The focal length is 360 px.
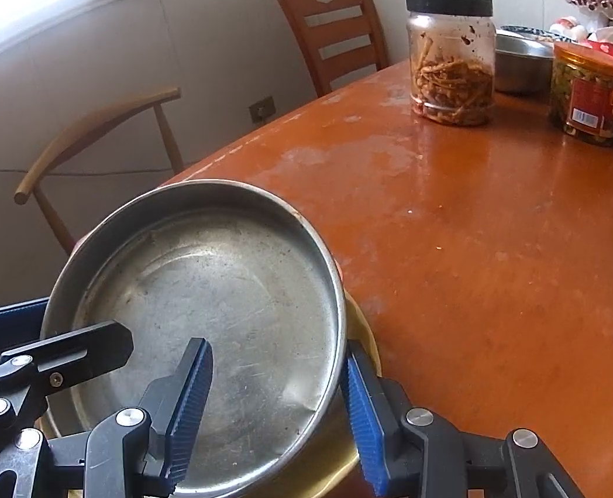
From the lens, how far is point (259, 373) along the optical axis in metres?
0.131

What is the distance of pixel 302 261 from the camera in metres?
0.144

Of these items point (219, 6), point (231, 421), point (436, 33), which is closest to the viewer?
point (231, 421)

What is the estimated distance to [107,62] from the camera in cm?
74.9

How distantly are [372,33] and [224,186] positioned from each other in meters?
1.230

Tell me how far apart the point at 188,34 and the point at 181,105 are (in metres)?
0.224

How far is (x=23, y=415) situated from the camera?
0.067m

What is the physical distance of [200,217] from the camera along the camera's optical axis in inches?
6.43

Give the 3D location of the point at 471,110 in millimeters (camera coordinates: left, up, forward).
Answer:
(-173, 141, 326)

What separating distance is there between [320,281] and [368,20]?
1261 millimetres

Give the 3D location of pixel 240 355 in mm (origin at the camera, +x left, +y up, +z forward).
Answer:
(26, -42, 137)

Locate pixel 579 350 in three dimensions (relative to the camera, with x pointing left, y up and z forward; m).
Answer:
(-0.144, -0.052, 0.143)

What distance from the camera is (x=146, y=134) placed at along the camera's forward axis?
886mm

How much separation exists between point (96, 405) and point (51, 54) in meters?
0.902

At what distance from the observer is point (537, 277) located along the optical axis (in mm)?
184

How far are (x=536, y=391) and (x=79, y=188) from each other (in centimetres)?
98.6

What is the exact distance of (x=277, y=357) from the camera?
0.433 feet

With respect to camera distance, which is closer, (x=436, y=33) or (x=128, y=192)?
(x=436, y=33)

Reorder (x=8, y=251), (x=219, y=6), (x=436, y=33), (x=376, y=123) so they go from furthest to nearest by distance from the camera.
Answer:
(x=219, y=6), (x=8, y=251), (x=376, y=123), (x=436, y=33)

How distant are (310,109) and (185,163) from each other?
0.760m

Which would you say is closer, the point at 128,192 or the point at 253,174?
the point at 253,174

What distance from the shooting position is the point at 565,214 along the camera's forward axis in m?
0.219

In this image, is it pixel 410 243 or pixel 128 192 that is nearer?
pixel 410 243
